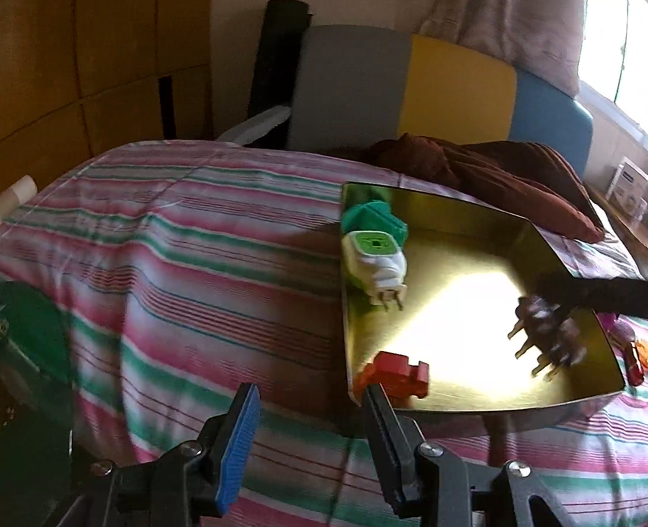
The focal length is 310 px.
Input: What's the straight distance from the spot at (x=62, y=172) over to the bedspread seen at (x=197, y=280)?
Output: 29.5 inches.
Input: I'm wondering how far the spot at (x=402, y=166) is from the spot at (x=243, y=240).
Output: 13.7 inches.
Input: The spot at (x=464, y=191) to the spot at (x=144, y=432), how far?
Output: 23.4 inches.
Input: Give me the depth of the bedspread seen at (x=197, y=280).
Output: 11.4 inches.
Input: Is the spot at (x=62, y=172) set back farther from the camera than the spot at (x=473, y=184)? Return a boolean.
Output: True
